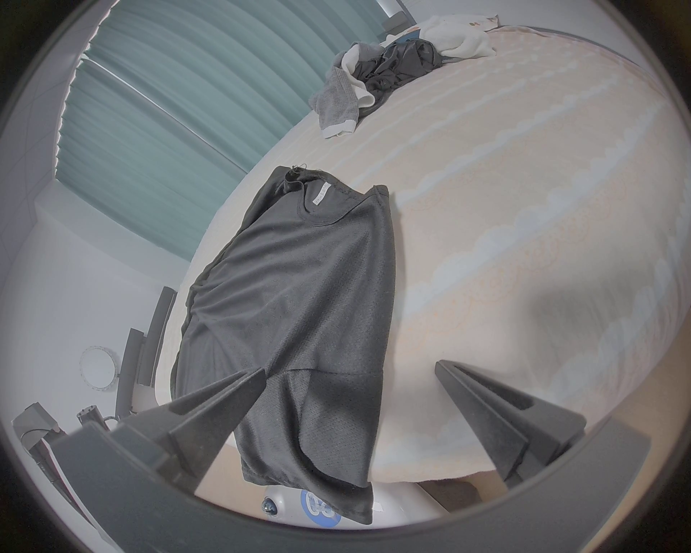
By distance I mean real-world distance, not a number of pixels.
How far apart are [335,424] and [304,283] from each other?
0.114 meters

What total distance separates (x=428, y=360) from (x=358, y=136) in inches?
12.56

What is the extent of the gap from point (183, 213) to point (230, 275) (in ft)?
7.134

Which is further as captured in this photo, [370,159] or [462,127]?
[370,159]

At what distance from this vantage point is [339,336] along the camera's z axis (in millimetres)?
116

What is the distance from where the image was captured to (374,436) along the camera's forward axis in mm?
81

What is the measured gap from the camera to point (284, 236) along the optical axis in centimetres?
23.3

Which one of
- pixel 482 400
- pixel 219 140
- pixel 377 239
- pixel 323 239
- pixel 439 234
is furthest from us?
pixel 219 140

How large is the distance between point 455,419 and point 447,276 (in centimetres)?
7.3

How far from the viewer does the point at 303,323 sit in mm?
138

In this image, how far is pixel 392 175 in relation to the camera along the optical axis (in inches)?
6.41

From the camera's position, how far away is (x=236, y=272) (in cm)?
29.7

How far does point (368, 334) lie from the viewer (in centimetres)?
10.4

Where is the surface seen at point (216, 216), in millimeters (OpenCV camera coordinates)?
(-948, -439, 1172)

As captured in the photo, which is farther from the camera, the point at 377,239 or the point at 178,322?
the point at 178,322

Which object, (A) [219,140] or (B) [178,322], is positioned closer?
(B) [178,322]

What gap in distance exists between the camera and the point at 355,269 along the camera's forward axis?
0.441 feet

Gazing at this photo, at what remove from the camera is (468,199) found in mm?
105

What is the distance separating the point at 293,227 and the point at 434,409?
0.226m

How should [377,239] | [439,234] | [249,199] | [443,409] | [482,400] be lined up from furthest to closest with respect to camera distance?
1. [249,199]
2. [377,239]
3. [439,234]
4. [443,409]
5. [482,400]

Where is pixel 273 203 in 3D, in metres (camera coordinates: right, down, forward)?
(-0.131, -0.134, 0.318)

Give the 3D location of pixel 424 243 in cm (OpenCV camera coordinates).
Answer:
(5.1, -2.1, 11.4)
